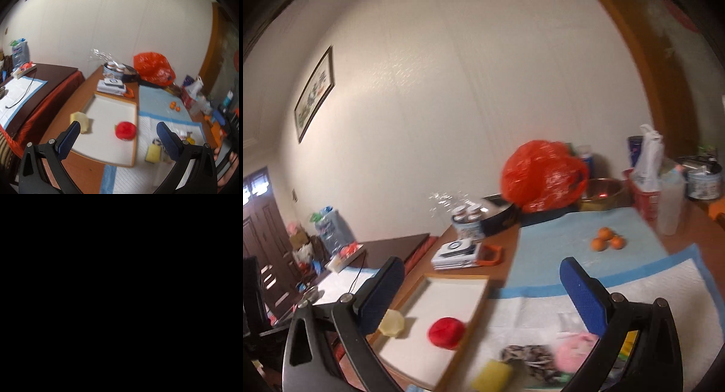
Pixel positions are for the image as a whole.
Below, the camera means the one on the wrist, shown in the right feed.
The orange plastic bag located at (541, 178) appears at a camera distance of 56.1 cm.
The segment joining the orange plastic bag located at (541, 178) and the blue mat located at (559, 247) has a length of 22.3 cm.
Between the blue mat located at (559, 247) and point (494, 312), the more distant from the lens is the blue mat located at (559, 247).
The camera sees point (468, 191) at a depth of 91.1 cm.
